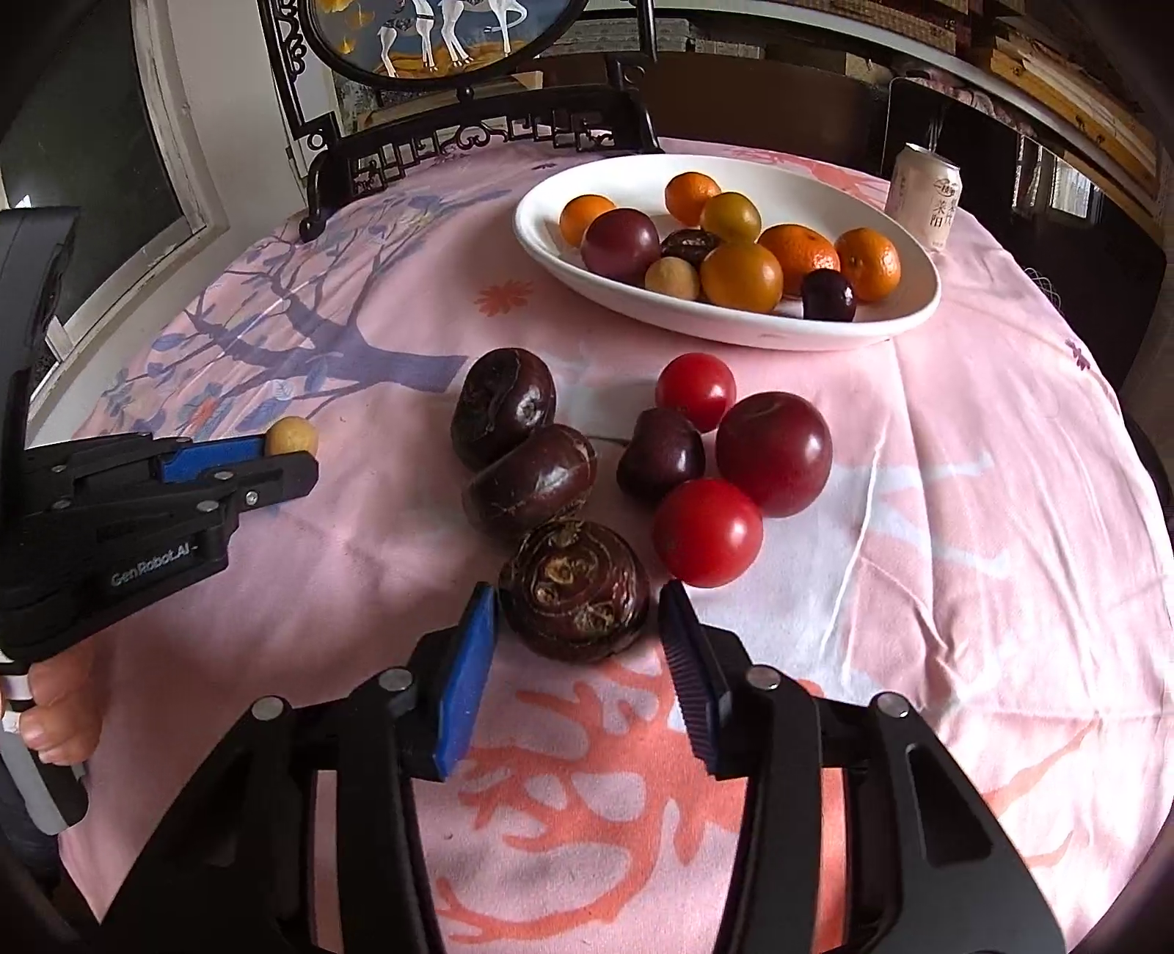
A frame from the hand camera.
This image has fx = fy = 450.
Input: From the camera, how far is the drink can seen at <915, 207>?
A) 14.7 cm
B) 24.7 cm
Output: B
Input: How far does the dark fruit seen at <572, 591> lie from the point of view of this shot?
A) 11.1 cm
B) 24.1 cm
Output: A
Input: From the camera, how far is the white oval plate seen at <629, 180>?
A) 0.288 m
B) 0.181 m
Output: A
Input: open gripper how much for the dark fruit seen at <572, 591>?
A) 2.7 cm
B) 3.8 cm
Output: B
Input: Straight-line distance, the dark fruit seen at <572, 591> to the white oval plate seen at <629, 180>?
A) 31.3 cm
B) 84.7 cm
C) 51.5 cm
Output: A
